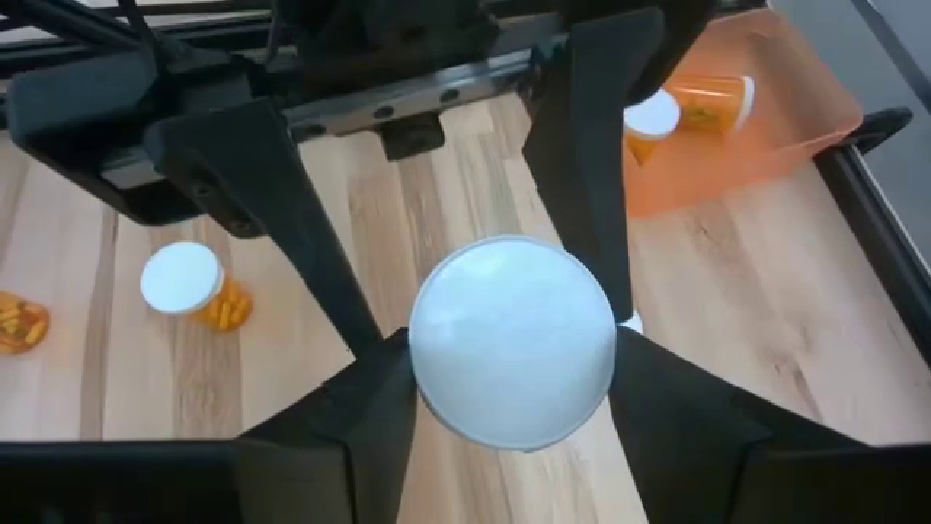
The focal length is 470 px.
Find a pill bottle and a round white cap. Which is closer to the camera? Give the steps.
Pill bottle: pixel (189, 288), depth ≈ 27.9 cm
Round white cap: pixel (650, 117), depth ≈ 33.6 cm
Compare the depths: 27.9 < 33.6
Closer to the camera: pill bottle
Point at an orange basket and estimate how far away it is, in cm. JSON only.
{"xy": [806, 124], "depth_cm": 38.7}
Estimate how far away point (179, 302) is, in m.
0.276
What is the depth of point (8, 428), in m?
0.308
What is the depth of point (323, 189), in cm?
38.4
